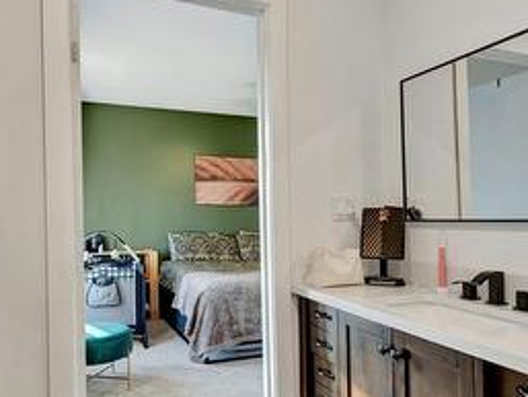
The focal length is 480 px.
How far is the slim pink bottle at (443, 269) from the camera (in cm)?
201.6
